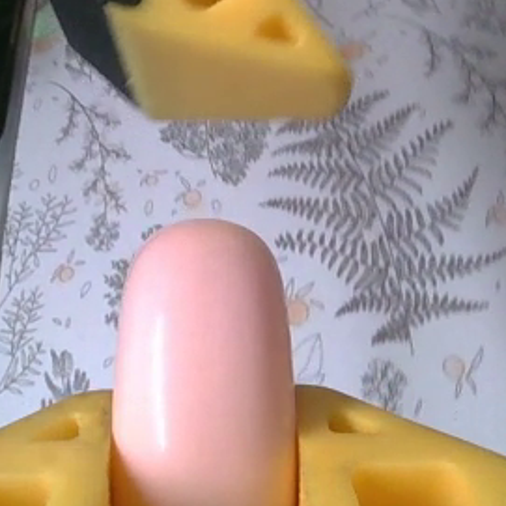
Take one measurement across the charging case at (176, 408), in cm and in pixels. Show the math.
True size ≈ 2.0 cm
Opposite edges: (112, 408), (295, 408)
Size in pixels = 295 − 112 = 183 px
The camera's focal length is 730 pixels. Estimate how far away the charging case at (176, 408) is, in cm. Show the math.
Distance from the camera = focal length × true size ÷ size in pixels = 730 × 2.0 ÷ 183 = 8.0 cm
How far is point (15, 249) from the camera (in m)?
0.372
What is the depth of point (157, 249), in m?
0.088
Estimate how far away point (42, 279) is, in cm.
35.8
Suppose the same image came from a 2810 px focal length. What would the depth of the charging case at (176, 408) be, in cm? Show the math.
Distance from the camera = focal length × true size ÷ size in pixels = 2810 × 2.0 ÷ 183 = 30.7 cm
